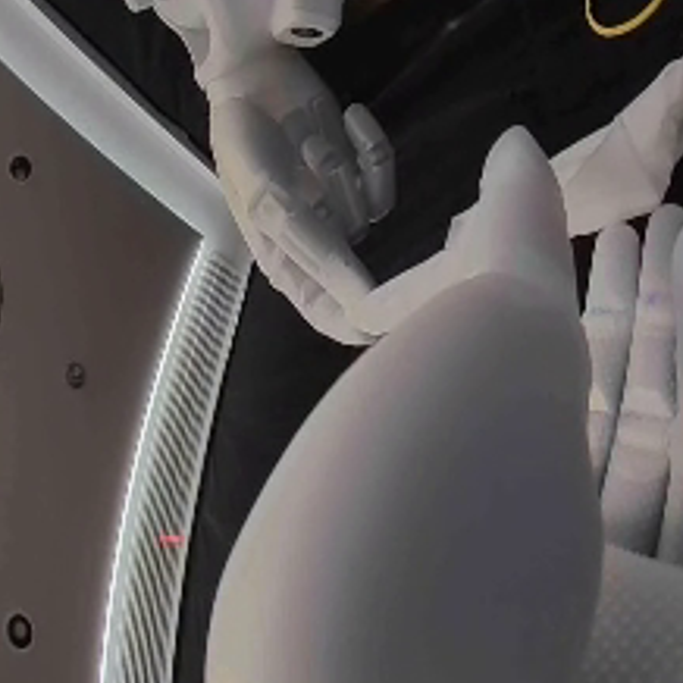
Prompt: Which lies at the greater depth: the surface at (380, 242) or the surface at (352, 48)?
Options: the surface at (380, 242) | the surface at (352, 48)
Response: the surface at (352, 48)

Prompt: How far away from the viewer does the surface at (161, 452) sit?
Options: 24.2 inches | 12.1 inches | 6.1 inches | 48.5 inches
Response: 48.5 inches

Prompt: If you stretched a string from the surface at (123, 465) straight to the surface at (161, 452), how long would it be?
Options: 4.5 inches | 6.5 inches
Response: 4.5 inches

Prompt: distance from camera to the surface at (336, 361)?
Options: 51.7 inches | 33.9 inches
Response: 33.9 inches

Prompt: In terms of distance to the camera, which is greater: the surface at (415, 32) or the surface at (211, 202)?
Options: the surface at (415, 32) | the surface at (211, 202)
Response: the surface at (211, 202)

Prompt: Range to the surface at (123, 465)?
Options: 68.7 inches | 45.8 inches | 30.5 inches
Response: 45.8 inches

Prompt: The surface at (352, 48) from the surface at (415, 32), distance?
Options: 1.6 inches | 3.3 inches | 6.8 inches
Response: 6.8 inches

